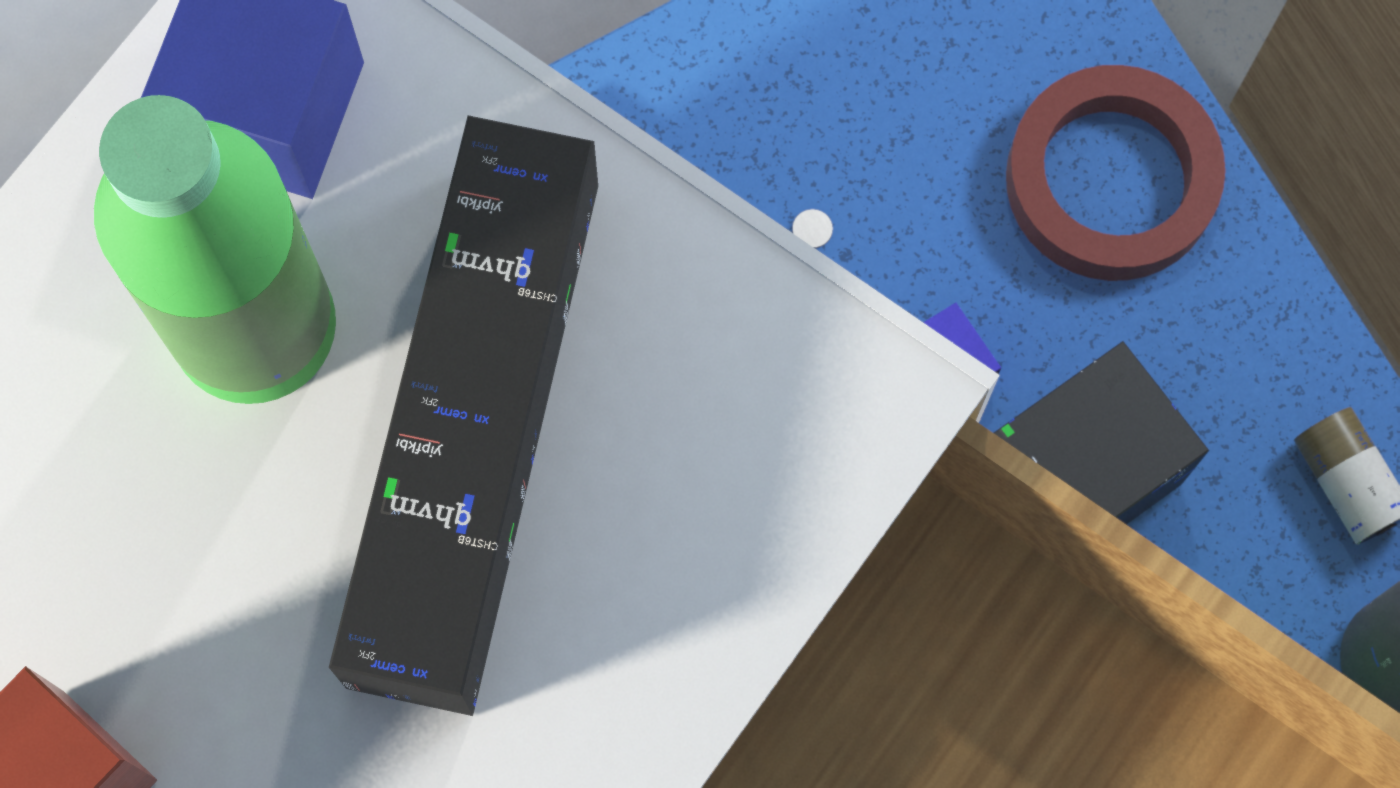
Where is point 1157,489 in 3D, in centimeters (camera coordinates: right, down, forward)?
(21.9, 4.6, 128.1)

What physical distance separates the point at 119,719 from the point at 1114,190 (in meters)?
0.71

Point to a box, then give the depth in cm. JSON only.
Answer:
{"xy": [467, 417], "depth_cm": 81.5}

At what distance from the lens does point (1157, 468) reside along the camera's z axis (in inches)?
50.23

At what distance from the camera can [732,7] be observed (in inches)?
55.73

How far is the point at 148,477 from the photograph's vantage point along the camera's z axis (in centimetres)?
85.6

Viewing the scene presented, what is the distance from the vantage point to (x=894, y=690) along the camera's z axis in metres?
0.93

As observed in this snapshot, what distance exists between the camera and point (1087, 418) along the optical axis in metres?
1.28

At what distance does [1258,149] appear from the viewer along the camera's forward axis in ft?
7.76

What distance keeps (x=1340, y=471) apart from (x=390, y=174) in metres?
0.62

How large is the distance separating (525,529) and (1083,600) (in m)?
0.21

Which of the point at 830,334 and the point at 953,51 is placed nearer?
the point at 830,334

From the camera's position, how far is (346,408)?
0.86 m

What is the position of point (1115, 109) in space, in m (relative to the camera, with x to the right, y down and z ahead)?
(0.217, -0.149, 1.398)

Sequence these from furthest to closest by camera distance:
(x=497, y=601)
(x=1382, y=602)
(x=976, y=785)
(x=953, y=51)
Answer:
(x=953, y=51), (x=1382, y=602), (x=976, y=785), (x=497, y=601)

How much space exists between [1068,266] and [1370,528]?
20.1cm

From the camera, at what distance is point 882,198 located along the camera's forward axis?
1389 mm

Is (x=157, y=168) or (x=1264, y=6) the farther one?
(x=1264, y=6)
